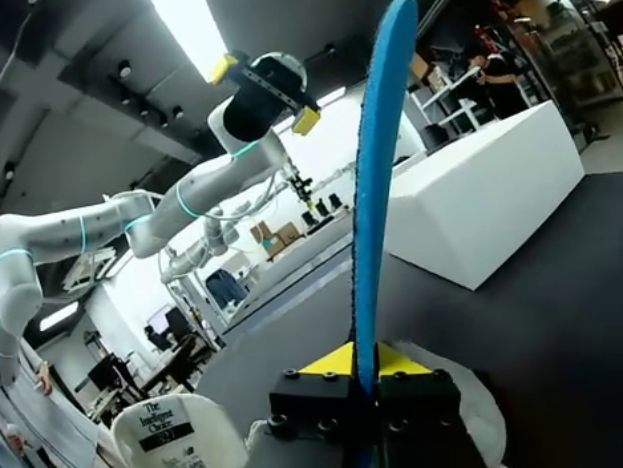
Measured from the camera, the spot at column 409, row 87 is 436.9 cm away.
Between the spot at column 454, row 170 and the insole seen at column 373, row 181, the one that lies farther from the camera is the spot at column 454, row 170.
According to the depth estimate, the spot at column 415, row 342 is 28.8 cm from the camera.
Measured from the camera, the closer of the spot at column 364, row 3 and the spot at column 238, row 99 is the spot at column 238, row 99.
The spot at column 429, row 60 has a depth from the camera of 357.0 cm.
